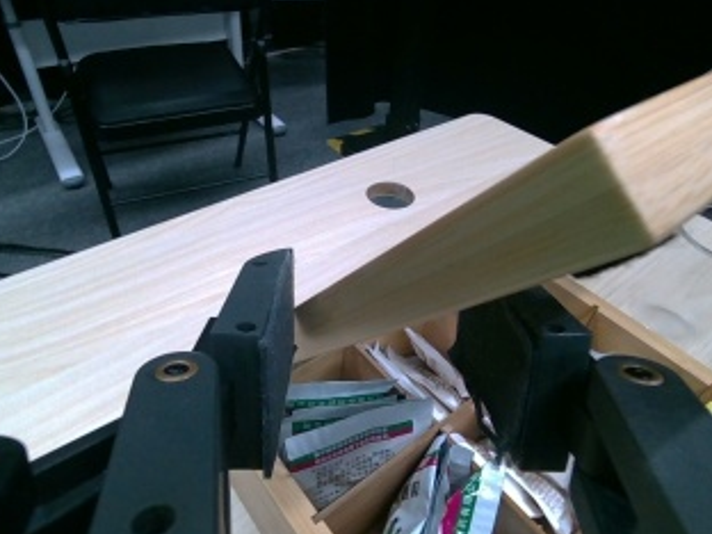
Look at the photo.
Report the point-to-point distance between the point at (x=521, y=92) and the lid located at (x=539, y=208). Use centimetres. Leave out the unit.

140

Which is closer to the camera if you compare the point at (x=1, y=163) and the lid located at (x=539, y=208)?

lid located at (x=539, y=208)

Between the point at (x=1, y=163) and the point at (x=101, y=131), what's the distance? Use centimetres. Leave out the unit.

86

How far does the point at (x=21, y=110) sit from the point at (x=33, y=452)? Use centimetres. Leave out the unit.

197

How far is the point at (x=21, y=110) from me, looking through this camera? Use centimetres. Leave out the unit.

179

Now determine: the point at (x=521, y=92) or the point at (x=33, y=452), which is farther from the camera?

point at (x=521, y=92)

Am I right that the point at (x=560, y=115) is closer to the camera than the point at (x=259, y=126), or not? Yes or no?

Yes

If I'm looking through this camera, how far away is the point at (x=101, y=131)? Use centimetres. Leave out the unit.

106

